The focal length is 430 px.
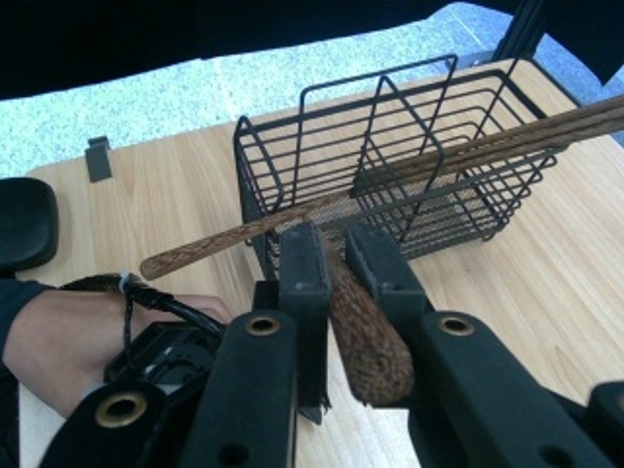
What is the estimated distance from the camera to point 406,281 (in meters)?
0.084

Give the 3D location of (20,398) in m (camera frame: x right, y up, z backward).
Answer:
(-0.208, -0.118, -0.292)

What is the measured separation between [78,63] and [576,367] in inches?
49.32

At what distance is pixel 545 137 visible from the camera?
271 millimetres

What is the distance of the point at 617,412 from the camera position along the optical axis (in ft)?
0.185

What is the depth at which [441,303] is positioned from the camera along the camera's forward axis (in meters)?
0.349

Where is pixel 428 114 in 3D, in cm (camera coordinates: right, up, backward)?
(12.8, 13.3, -47.6)

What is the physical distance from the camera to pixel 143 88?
4.517 feet

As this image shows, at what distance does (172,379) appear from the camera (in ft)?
0.582

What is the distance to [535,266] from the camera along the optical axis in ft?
1.227

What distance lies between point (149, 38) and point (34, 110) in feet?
1.648

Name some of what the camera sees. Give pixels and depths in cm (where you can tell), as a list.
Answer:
- dark wooden utensil handle (363, 342): 7.3 cm
- basket (389, 164)

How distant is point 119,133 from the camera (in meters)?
1.270

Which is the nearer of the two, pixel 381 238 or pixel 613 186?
pixel 381 238

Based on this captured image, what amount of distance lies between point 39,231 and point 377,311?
1.161 feet

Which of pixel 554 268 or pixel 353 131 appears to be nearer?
pixel 554 268

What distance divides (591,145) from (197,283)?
43.1 cm

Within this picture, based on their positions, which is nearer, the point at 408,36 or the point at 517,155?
the point at 517,155
